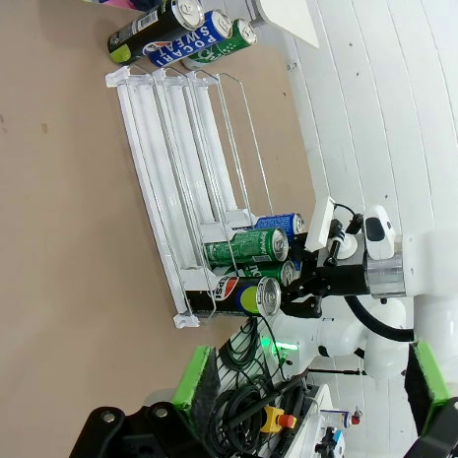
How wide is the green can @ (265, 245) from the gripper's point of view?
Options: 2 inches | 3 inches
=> 2 inches
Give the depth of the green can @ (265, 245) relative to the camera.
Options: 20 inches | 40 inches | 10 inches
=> 20 inches
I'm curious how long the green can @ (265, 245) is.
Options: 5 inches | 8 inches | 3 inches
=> 5 inches
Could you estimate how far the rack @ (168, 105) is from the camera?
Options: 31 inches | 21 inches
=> 21 inches
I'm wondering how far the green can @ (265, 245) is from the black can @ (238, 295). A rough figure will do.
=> 3 inches
